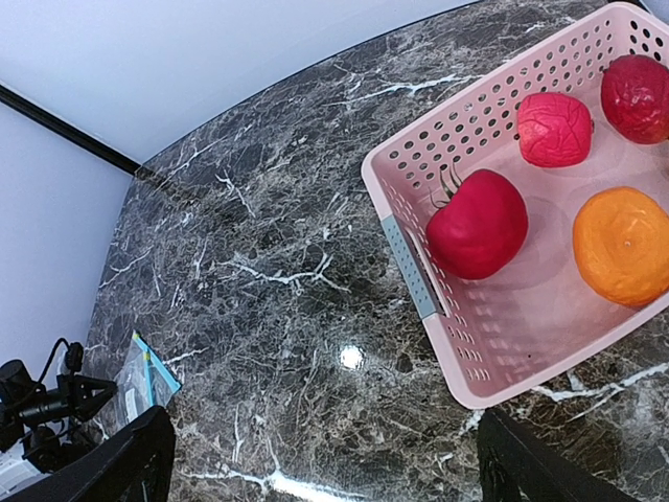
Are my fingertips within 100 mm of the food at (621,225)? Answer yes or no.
no
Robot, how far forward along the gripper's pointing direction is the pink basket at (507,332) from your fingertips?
~132 mm
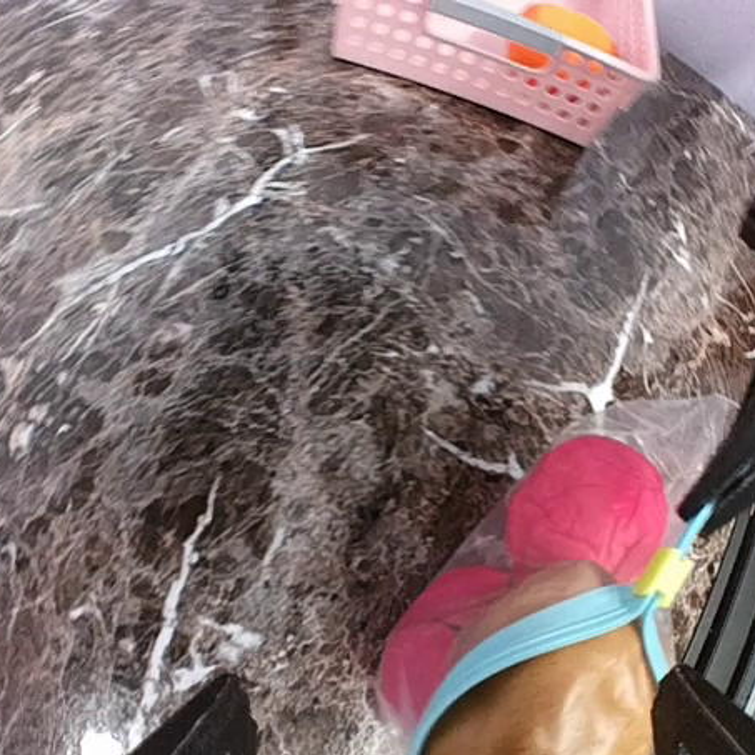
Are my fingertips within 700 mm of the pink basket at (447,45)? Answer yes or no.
yes
